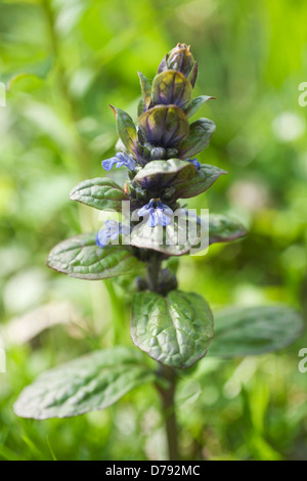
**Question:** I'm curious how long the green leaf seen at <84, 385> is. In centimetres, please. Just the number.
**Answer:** 4.9

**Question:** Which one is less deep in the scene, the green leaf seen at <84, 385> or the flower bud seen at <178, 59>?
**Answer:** flower bud

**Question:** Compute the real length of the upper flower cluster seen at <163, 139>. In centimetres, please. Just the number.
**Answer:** 5.8

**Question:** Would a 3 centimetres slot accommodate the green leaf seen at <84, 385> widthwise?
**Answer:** Yes.

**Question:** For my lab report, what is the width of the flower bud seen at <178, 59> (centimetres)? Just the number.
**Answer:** 1.1

